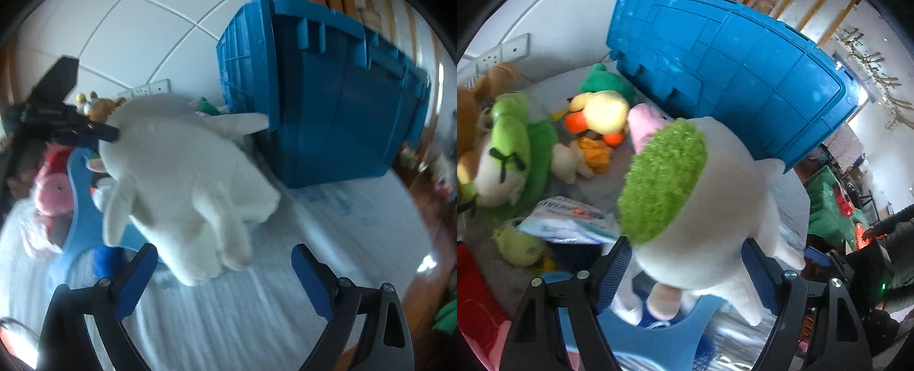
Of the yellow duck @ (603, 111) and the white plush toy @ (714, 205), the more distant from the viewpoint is the yellow duck.
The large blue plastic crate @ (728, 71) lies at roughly 19.6 centimetres from the camera.
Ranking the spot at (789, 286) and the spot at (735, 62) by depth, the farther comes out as the spot at (735, 62).
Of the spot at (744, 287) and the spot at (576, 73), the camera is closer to the spot at (744, 287).
